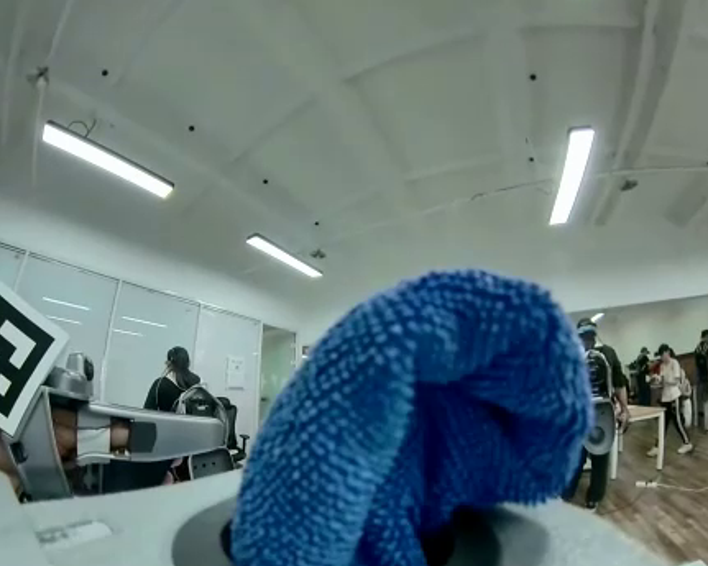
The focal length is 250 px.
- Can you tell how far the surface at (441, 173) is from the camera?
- Maybe 2.86 meters.
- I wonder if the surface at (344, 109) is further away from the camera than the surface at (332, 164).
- no
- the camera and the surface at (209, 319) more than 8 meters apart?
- no
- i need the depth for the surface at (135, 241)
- 2.40 meters from the camera.
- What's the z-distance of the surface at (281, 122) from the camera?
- Approximately 2.27 meters.
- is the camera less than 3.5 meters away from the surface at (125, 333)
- yes
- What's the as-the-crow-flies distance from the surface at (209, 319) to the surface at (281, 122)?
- Straight line: 2.57 meters.
